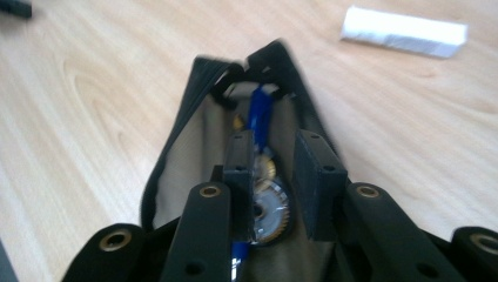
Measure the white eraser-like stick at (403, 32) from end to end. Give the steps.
True size ≈ 9.0 cm
Edge pixels: (344, 23), (463, 42)
Size in pixels = √((463 − 344)² + (42 − 23)²) = 121 px
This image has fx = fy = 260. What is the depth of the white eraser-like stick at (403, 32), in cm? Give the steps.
Depth = focal length × true size / size in pixels = 260 × 9.0 / 121 = 19.3 cm
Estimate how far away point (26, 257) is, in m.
0.200
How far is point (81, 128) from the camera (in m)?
0.236
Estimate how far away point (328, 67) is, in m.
0.224
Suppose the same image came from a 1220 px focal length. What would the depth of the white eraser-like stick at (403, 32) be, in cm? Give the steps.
Depth = focal length × true size / size in pixels = 1220 × 9.0 / 121 = 90.7 cm
